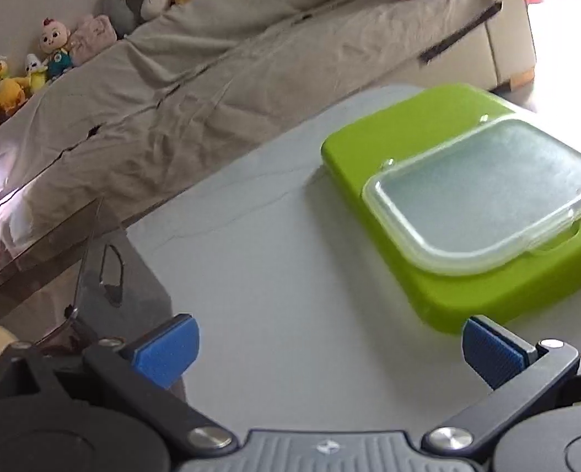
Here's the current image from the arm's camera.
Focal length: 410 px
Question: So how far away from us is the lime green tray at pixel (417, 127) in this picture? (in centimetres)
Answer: 46.2

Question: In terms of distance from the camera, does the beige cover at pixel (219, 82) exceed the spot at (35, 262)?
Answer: Yes.

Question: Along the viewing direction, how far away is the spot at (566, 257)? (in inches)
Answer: 9.4

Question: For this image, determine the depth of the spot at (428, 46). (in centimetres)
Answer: 105.0

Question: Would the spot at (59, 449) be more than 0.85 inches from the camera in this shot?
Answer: Yes.

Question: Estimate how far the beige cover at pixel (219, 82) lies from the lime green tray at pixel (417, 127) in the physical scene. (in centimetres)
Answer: 78.4

